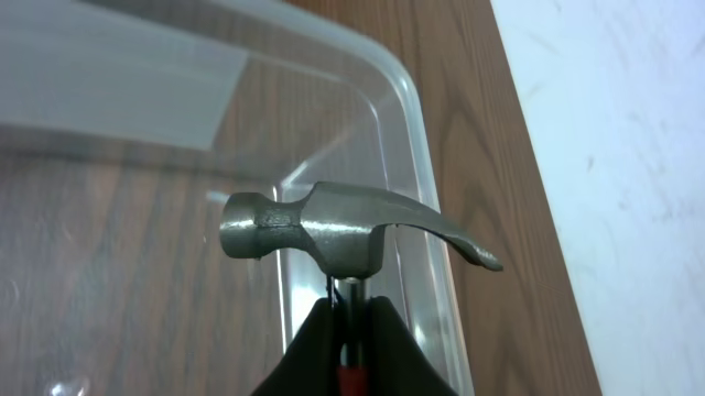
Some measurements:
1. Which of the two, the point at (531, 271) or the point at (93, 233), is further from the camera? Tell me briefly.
The point at (531, 271) is the more distant one.
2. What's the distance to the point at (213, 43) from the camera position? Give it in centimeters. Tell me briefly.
Maybe 20.0 cm.
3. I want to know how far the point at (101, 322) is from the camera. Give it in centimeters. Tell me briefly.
Its depth is about 13.6 cm.
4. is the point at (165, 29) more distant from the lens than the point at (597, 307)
No
